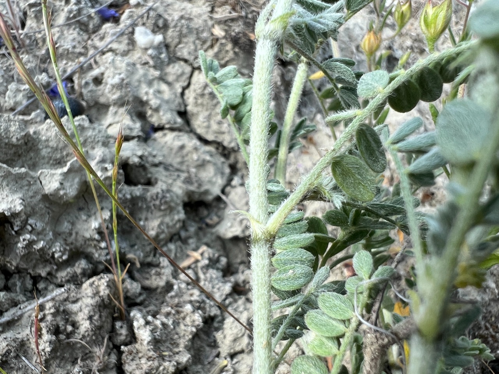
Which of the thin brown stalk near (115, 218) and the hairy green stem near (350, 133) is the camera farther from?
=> The thin brown stalk.
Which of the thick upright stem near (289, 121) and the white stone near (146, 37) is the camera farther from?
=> The white stone.
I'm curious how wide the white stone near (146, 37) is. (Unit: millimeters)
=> Approx. 7 millimeters.
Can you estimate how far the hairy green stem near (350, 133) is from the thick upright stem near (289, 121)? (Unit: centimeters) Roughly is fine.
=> Approx. 5 centimeters.
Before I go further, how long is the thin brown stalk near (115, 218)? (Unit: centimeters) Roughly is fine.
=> Approx. 5 centimeters.
